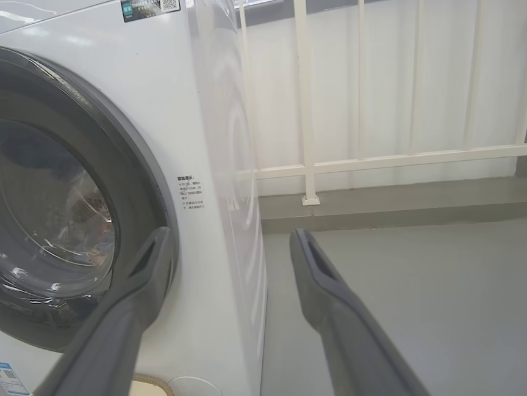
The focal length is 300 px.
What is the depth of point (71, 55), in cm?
34.7
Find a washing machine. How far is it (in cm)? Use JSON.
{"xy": [39, 84], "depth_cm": 32.5}
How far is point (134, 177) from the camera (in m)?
0.343
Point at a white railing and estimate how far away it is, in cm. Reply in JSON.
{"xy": [318, 168], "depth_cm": 109.9}
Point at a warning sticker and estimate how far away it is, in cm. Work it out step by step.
Pixel: (191, 189)
Edge pixels: (189, 175), (193, 209)
Apparent size = √((193 − 189)² + (209 − 175)²) = 34 px
Physical size ≈ 4.5 cm
Distance = focal length × physical size ÷ apparent size = 300 × 4.5 ÷ 34 = 39.7 cm
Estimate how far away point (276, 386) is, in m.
0.589
